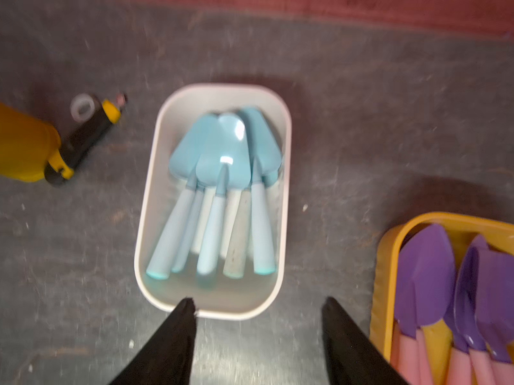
Along the gripper's pointing direction, the yellow bucket located at (3, 142) lies ahead of the fingertips by 20.4 centimetres.
Relative to the end effector, the yellow bucket located at (3, 142) falls on the left.
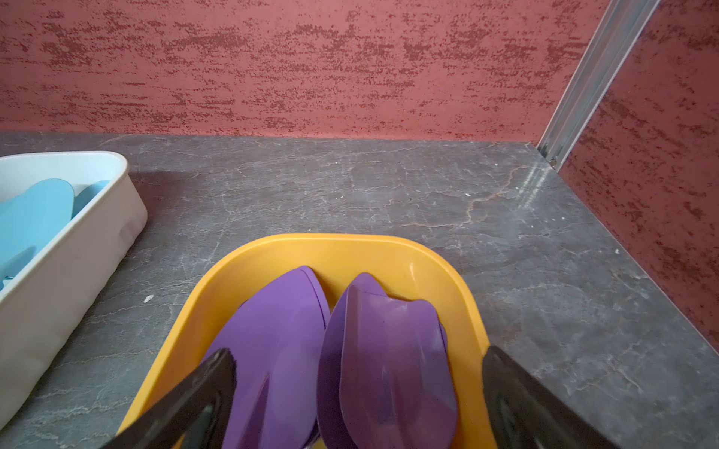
Along the gripper's pointing direction, the yellow bucket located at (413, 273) lies ahead of the fingertips by 8.2 centimetres.
Relative to the end effector, the white box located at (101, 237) falls on the left.
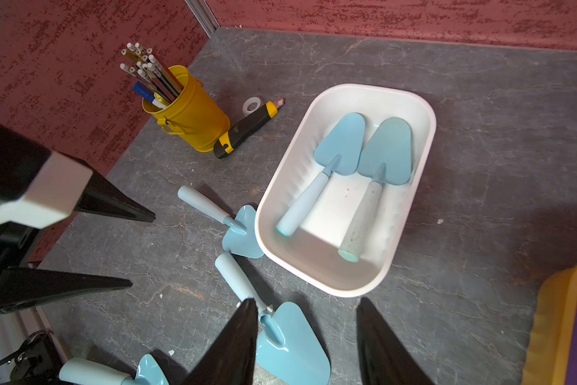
Along the gripper's pointing direction, the blue shovel located at (291, 356) lies ahead of the fingertips by 7.7 centimetres.
Relative to the end effector, the blue shovel located at (291, 356) falls on the left.
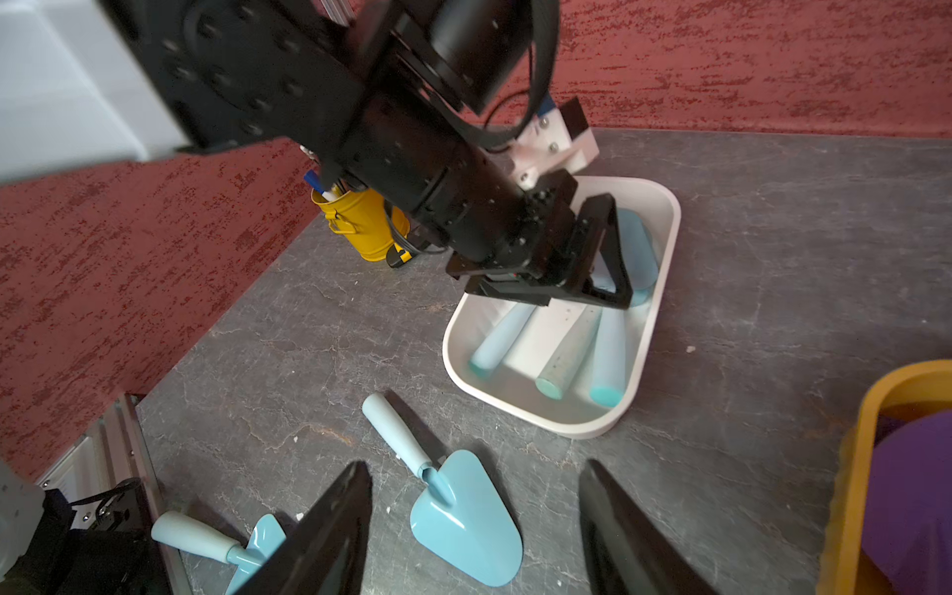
Along the gripper's pointing direction, the blue shovel located at (461, 521) lies ahead of the fingertips by 9.6 centimetres.
Relative to the end effector, the yellow bucket located at (355, 213) falls on the left.
